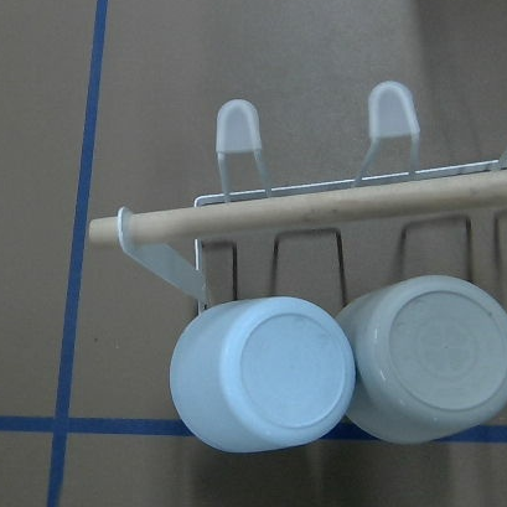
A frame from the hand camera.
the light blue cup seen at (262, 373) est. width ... 0.059 meters
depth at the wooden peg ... 0.219 meters
